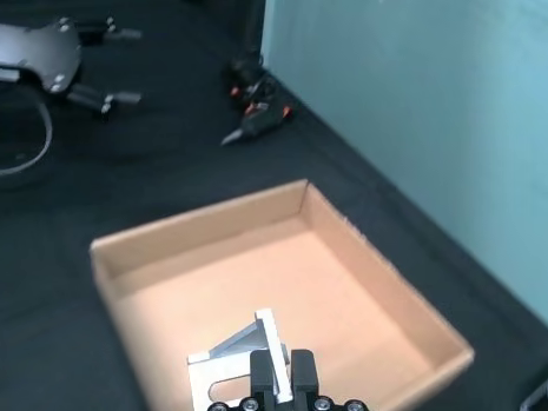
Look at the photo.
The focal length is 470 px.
Give me the depth of point (74, 37). I need it in centimeters. Number only.
=> 39.4
camera to point (173, 335) distance pls
I need it in centimeters. Number only.
=> 33.6
is point (258, 240) further away than 20 centimetres from cam
Return a boolean.
=> True
